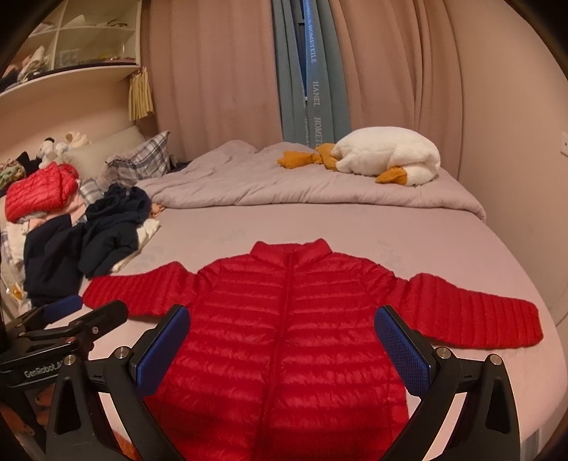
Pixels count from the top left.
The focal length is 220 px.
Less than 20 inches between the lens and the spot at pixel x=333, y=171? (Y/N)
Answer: N
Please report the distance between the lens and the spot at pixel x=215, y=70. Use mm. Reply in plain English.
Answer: In camera coordinates, the spot at pixel x=215, y=70 has a depth of 1098 millimeters.
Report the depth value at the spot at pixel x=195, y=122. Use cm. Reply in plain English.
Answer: The range from the camera to the spot at pixel x=195, y=122 is 134.5 centimeters.
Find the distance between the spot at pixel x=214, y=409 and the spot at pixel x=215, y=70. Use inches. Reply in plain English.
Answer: The real-world distance between the spot at pixel x=214, y=409 and the spot at pixel x=215, y=70 is approximately 67.4 inches.
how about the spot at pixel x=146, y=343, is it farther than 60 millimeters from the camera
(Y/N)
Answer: Y
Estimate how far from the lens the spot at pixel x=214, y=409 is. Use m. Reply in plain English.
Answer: The distance from the camera to the spot at pixel x=214, y=409 is 0.224 meters.
